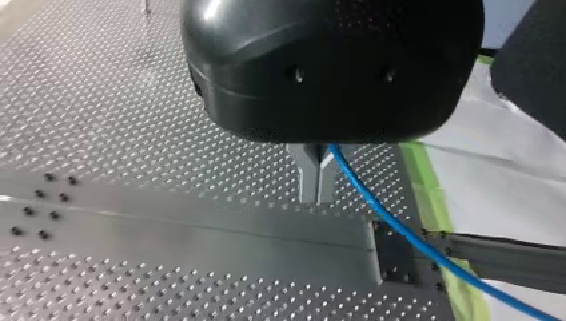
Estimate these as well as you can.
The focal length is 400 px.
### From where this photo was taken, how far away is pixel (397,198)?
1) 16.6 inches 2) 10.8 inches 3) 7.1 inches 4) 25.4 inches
4

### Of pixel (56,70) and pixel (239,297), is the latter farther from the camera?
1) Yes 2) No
2

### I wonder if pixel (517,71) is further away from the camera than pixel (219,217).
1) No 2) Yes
2

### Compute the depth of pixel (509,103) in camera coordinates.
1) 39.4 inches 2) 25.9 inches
1

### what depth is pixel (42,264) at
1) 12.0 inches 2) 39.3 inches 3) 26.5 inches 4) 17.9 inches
4

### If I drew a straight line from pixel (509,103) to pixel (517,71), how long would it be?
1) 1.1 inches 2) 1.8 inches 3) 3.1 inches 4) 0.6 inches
3

